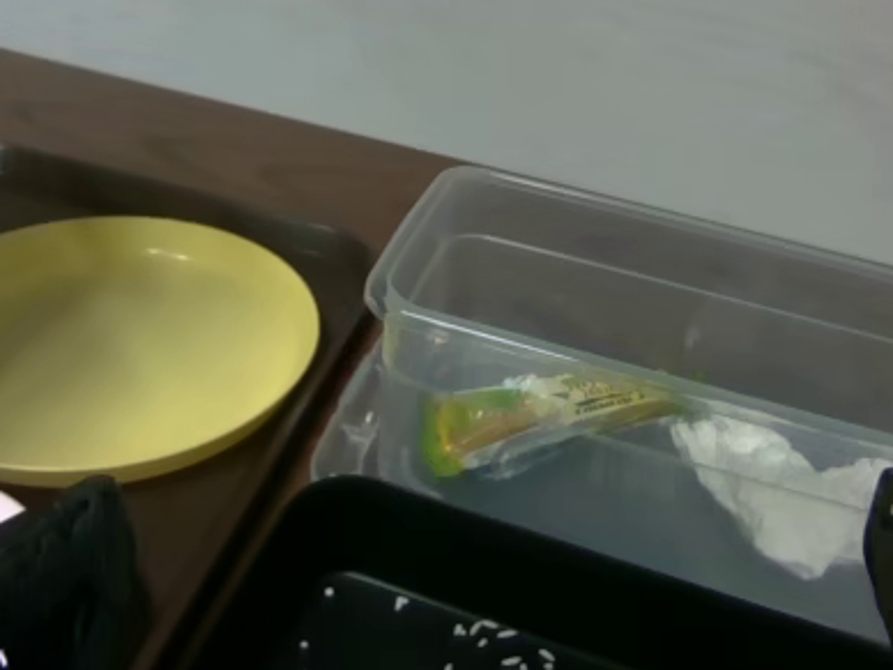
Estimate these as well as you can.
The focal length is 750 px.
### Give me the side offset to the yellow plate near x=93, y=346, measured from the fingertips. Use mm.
The lateral offset of the yellow plate near x=93, y=346 from the gripper fingertips is 183 millimetres to the left.

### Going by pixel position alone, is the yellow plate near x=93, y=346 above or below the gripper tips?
The yellow plate near x=93, y=346 appears above the gripper tips in the image.

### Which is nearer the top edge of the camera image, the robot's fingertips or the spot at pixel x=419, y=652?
The robot's fingertips are closer to the top edge than the spot at pixel x=419, y=652.

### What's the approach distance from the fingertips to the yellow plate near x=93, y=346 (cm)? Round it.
Looking down the gripper's axis, the fingertips are behind the yellow plate near x=93, y=346 by 23 centimetres.

